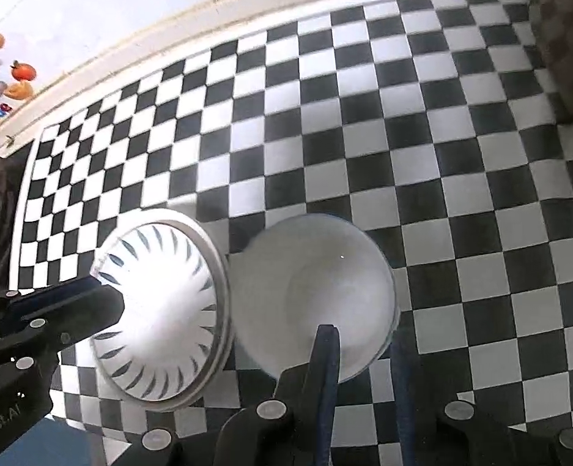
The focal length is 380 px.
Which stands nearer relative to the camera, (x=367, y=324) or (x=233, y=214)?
(x=367, y=324)

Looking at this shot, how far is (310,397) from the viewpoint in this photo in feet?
0.275

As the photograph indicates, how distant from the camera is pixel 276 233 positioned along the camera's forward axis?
26.8 centimetres

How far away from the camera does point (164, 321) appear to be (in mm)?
374

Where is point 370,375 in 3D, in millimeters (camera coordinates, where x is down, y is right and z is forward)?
(123, 69, 302)

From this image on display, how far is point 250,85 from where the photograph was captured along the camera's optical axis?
441 millimetres

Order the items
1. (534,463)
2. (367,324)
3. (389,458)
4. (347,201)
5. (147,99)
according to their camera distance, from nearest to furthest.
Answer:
(534,463), (367,324), (389,458), (347,201), (147,99)

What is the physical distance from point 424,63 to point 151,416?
496mm

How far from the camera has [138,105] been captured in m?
0.515

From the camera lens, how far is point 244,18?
0.490 metres

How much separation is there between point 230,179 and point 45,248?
359mm

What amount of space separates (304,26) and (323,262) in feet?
1.130

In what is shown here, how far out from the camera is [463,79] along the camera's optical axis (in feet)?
1.128

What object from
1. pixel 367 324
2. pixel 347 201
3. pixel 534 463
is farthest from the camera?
pixel 347 201

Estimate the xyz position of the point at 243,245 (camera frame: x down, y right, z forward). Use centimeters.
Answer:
(1.2, -4.4, 38.1)

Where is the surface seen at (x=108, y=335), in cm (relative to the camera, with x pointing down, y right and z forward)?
(11.2, -20.8, 38.6)

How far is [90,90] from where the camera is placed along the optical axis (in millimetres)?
594

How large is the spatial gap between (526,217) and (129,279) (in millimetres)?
418

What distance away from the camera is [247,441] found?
0.221 feet

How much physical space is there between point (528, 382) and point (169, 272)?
36.0cm

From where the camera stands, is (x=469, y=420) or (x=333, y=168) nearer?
(x=469, y=420)

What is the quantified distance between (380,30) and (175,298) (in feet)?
1.255
